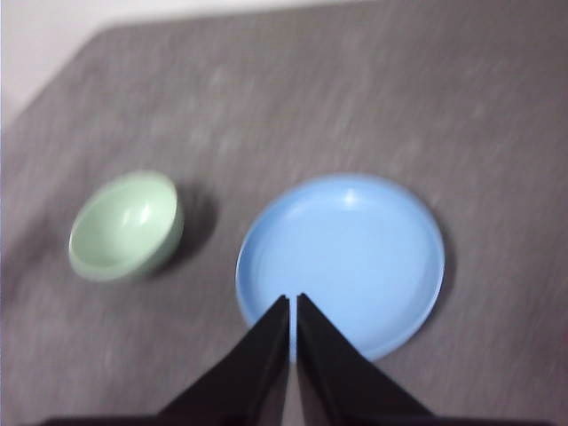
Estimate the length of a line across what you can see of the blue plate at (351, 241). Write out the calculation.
Real span ≈ 20.0 cm
Opposite edges: (237, 267), (443, 267)
Span in pixels = 443 - 237 = 206 px
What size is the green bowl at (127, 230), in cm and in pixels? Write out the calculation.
Real span ≈ 13.7 cm
Opposite edges: (71, 234), (183, 218)
Span in pixels = √((183 - 71)² + (234 - 218)²) = 113 px
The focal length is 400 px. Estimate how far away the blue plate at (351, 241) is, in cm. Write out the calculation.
Depth = focal length × real span / span in pixels = 400 × 20.0 / 206 = 38.8 cm
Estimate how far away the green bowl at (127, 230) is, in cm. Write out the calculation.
Depth = focal length × real span / span in pixels = 400 × 13.7 / 113 = 48.5 cm
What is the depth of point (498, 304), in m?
0.344
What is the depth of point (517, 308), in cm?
33.8
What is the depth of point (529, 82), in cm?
47.0
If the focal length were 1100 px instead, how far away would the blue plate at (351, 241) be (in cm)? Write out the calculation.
Depth = focal length × real span / span in pixels = 1100 × 20.0 / 206 = 106.8 cm
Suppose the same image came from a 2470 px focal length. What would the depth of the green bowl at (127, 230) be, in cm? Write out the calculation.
Depth = focal length × real span / span in pixels = 2470 × 13.7 / 113 = 299.5 cm
